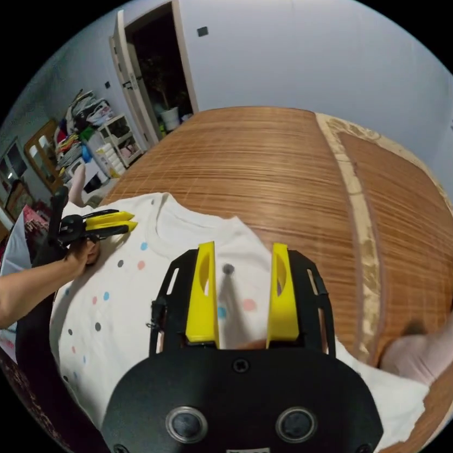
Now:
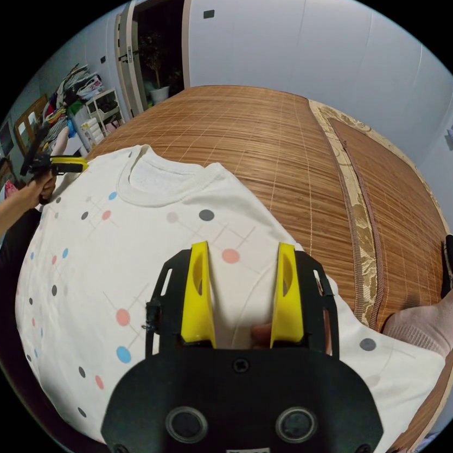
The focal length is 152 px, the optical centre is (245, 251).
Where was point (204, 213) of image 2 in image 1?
[228, 268]
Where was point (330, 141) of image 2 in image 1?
[341, 166]
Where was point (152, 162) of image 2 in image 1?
[175, 213]
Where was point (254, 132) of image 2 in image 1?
[266, 169]
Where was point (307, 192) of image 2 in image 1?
[317, 236]
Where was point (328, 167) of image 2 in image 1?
[339, 202]
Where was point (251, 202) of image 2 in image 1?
[267, 257]
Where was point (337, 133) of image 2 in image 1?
[347, 151]
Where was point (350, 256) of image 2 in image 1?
[353, 296]
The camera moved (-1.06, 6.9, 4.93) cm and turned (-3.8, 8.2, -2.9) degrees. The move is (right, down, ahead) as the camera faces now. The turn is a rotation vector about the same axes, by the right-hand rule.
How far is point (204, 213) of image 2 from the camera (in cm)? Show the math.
Same point in image 1: (228, 268)
Lens distortion: small
With the camera's turn undone = (228, 268) rotated by (3.8, -8.2, 2.9) degrees = (205, 257)
Shift in y = 257 - 213 = 44 px
Pixels from centre = 257 - 251 = 6 px
Depth = (focal length * move down - pixels from centre * move ahead) / shift = (152 * 6.9 - 6 * 4.93) / 44 = (1048.8 - 29.58) / 44 = 1019.22 / 44 = 23.2 cm
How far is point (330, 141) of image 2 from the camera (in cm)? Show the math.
Same point in image 1: (341, 166)
Lens distortion: too large to triangulate
Estimated depth ≈ 39.8 cm
